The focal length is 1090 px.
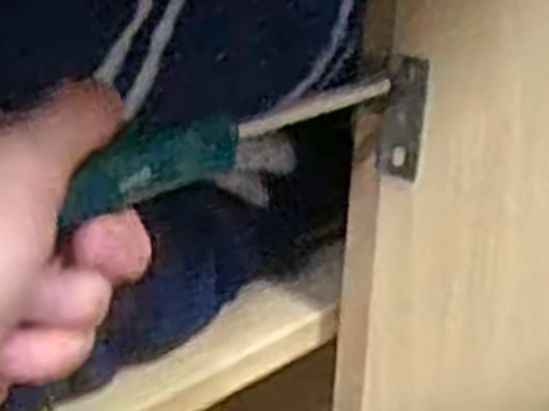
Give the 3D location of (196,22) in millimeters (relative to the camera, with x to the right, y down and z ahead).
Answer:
(-28, -66, 392)

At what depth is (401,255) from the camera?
451 mm

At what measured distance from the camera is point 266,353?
0.485 metres

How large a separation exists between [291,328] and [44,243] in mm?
234

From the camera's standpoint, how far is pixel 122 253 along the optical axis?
308 millimetres

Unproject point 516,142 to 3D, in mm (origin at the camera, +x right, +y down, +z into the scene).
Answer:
(88, -23, 411)

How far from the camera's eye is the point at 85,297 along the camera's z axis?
0.297 meters

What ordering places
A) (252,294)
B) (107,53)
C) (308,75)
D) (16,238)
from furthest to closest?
(252,294) > (308,75) > (107,53) > (16,238)

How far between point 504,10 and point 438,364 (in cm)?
14.8

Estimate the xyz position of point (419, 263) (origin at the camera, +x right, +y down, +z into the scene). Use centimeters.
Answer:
(5.8, 2.4, 44.7)

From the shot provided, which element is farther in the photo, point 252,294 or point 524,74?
point 252,294

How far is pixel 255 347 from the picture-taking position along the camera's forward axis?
48.2 centimetres

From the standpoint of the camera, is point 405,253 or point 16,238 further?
point 405,253

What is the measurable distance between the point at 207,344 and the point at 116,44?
0.522 feet

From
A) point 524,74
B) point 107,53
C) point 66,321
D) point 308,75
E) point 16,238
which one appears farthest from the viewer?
point 308,75

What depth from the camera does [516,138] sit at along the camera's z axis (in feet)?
1.348

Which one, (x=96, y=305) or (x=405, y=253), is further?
(x=405, y=253)

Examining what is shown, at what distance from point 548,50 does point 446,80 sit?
0.040m

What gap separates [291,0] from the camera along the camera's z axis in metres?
0.419

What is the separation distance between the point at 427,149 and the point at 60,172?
19.4 cm

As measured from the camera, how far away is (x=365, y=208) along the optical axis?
0.473 metres

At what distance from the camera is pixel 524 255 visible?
0.424 metres
